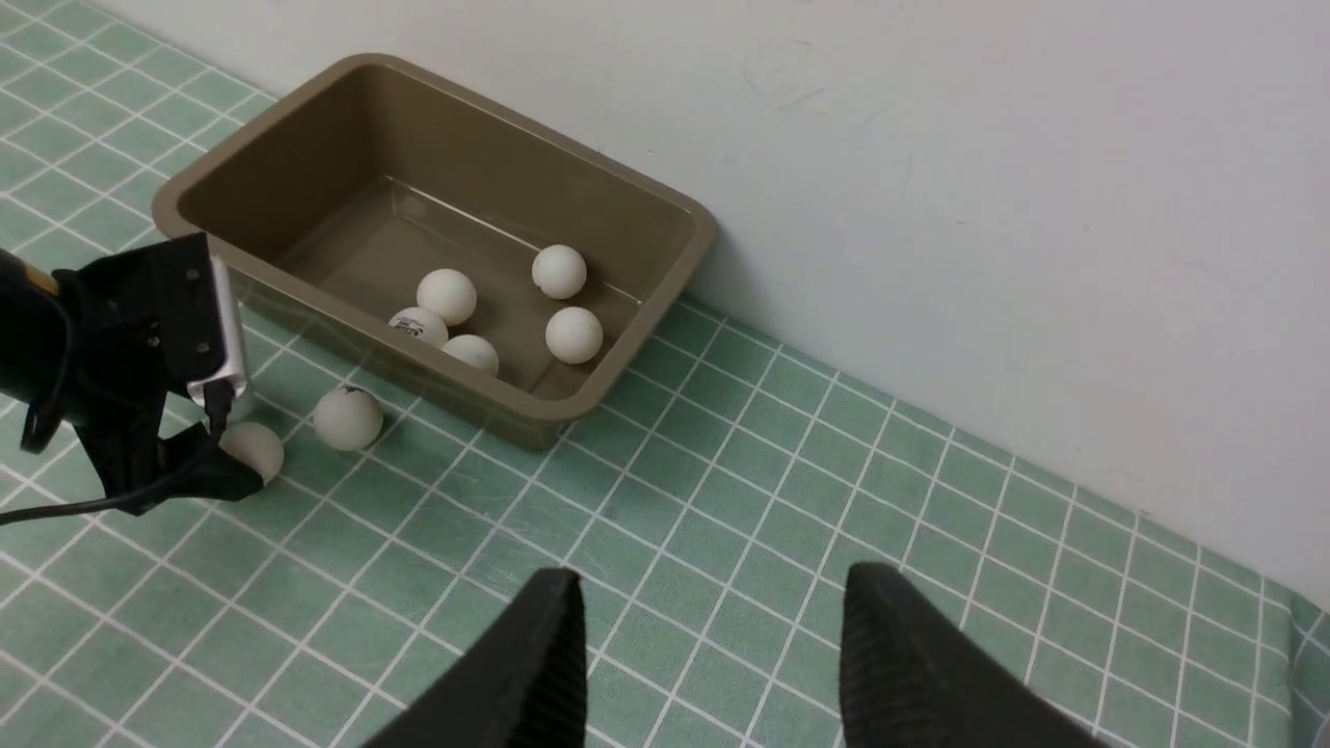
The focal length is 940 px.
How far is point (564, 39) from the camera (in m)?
0.628
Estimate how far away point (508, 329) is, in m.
0.678
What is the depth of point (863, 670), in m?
0.104
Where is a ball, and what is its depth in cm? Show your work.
Position in the image: (575, 336)
Edge pixels: (546, 336), (603, 336)
Apparent size = 603 − 546 = 57 px
Real size ≈ 3.9 cm
Distance from the camera = focal length × real size / apparent size = 940 × 3.9 / 57 = 64.3 cm
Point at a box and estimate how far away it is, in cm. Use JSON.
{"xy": [390, 180], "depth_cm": 74.2}
